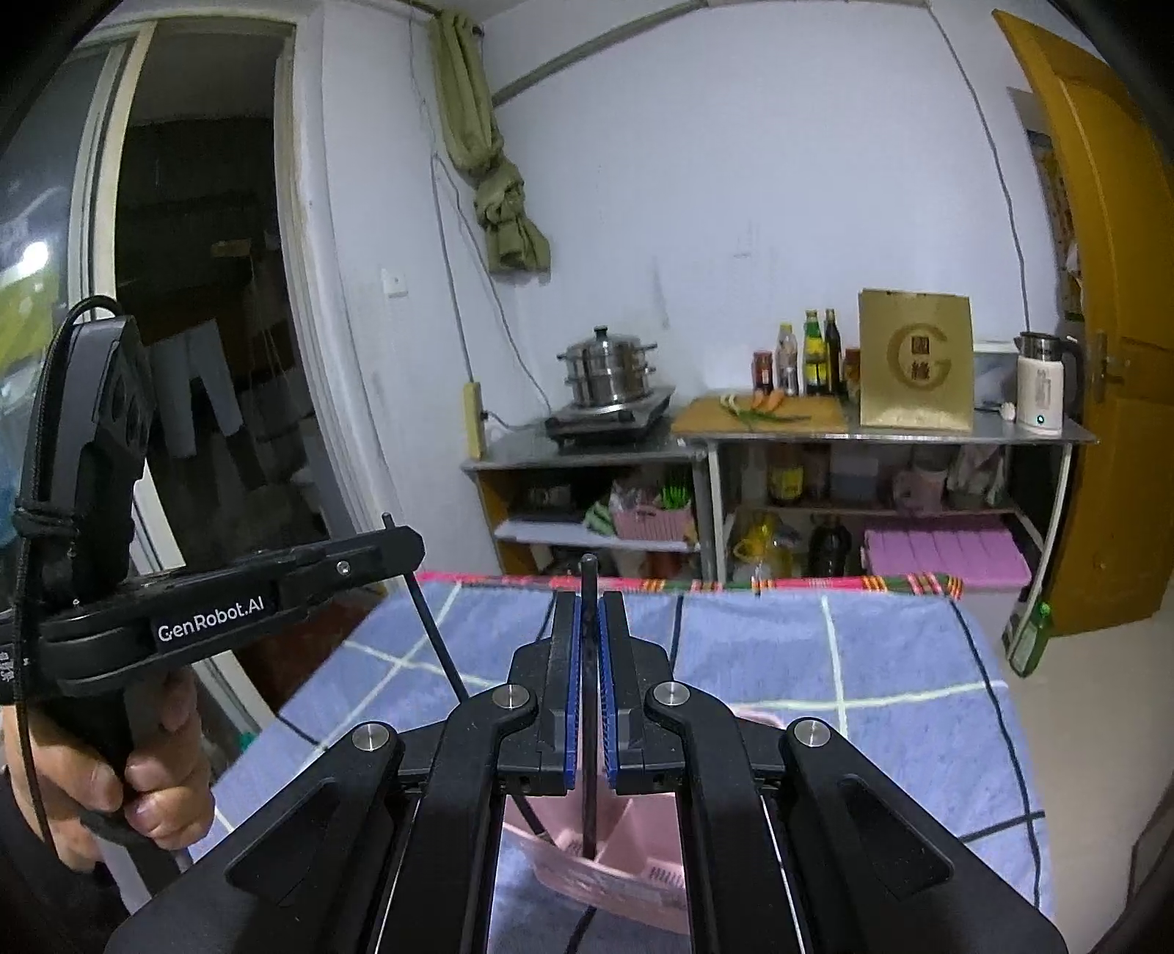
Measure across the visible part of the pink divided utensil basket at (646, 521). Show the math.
True size ≈ 21.8 cm
Edge pixels: (613, 521), (691, 524)
Apparent size = √((691 - 613)² + (524 - 521)²) = 78 px
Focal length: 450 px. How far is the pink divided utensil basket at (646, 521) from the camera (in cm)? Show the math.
Depth = focal length × true size / apparent size = 450 × 21.8 / 78 = 125.8 cm
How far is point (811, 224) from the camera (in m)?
1.078
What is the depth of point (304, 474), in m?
2.258
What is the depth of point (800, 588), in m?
0.470
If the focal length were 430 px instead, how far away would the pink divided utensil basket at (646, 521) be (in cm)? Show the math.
Depth = focal length × true size / apparent size = 430 × 21.8 / 78 = 120.2 cm
